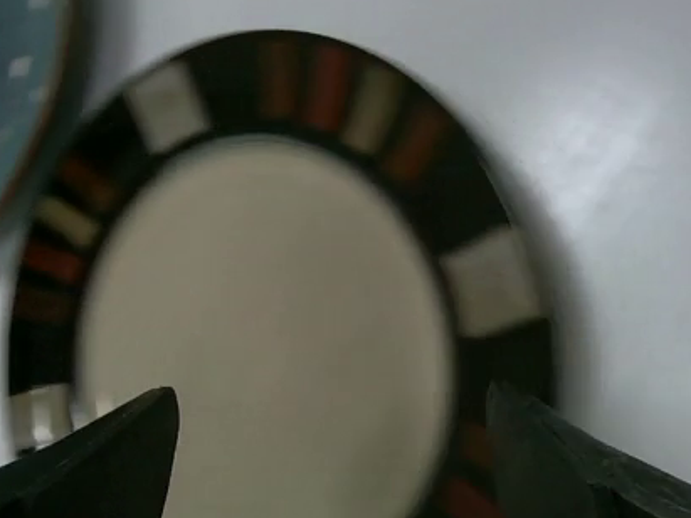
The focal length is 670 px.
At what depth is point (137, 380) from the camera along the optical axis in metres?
0.259

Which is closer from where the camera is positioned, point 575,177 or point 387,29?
point 575,177

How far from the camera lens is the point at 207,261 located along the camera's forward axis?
24.6 centimetres

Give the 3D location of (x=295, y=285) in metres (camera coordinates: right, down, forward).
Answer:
(-0.017, 0.009, 0.225)

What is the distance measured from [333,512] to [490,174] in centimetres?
11.5

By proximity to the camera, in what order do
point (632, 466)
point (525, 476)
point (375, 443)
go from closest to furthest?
point (632, 466)
point (525, 476)
point (375, 443)

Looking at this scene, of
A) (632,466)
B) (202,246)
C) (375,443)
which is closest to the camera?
(632,466)

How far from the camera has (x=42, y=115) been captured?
0.273 metres

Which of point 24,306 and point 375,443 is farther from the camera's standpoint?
point 24,306

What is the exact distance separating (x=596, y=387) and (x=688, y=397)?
0.023 metres

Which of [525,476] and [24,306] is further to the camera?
[24,306]

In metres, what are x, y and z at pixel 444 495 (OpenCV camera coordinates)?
(0.028, 0.065, 0.179)

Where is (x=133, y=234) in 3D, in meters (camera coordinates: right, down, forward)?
(-0.082, -0.009, 0.259)

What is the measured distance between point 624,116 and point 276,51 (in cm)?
10.7

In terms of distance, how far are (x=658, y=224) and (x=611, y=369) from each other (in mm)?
41

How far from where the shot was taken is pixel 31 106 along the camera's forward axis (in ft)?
0.946

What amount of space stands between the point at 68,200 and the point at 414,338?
151 millimetres

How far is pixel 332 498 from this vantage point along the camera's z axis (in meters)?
0.208

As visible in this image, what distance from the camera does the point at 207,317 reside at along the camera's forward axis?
0.808 feet

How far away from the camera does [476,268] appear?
0.588 ft

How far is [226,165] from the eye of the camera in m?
0.237

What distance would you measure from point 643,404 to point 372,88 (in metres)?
0.117

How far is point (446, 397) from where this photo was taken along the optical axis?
0.186 m
